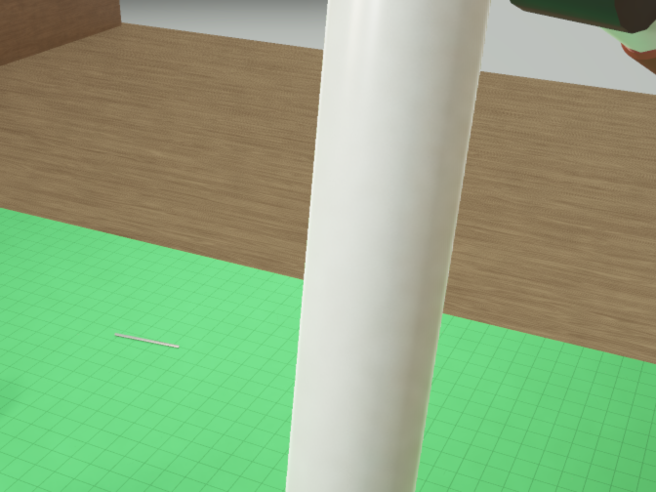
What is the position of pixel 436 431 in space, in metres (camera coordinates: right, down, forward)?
(0.100, 0.170, 0.809)

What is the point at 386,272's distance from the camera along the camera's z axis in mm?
333

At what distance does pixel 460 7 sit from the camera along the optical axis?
0.299 metres

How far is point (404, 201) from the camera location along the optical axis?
12.68 inches

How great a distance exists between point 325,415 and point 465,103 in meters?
0.138

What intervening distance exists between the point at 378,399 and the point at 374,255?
0.063 m

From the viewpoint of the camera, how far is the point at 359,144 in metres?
0.318

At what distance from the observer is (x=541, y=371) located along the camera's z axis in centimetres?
89.6

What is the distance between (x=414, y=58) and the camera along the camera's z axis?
0.302 metres

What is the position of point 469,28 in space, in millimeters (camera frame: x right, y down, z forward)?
(49, -75, 306)

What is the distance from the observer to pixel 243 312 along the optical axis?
994mm

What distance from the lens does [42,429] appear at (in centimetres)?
81.1

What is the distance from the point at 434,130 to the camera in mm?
315

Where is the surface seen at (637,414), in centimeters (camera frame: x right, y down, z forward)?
(29.4, 16.0, 83.4)
